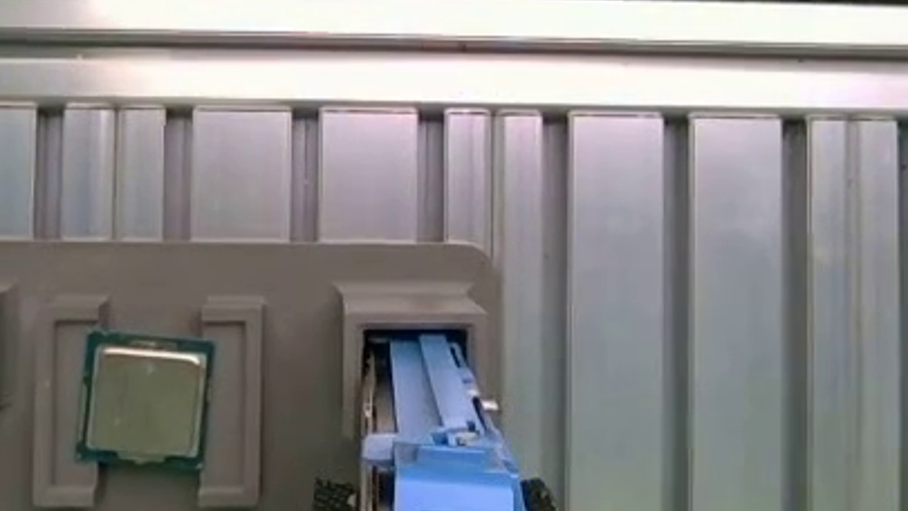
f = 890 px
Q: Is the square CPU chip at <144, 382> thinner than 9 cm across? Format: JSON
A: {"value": true}
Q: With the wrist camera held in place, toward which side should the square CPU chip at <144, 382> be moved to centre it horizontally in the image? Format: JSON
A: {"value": "right"}
